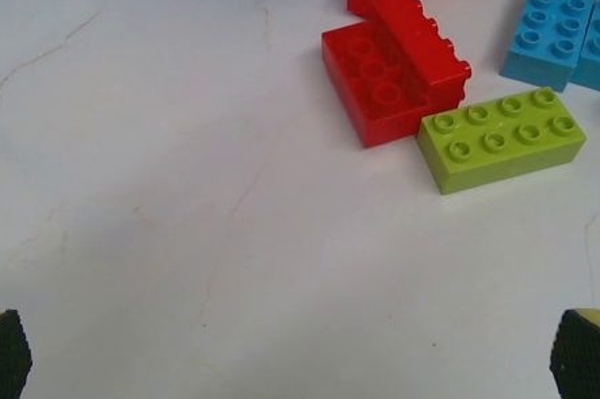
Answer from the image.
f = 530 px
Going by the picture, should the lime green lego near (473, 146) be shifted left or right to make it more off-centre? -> Right.
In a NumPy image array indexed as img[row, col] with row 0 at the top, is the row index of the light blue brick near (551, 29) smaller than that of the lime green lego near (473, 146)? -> Yes.
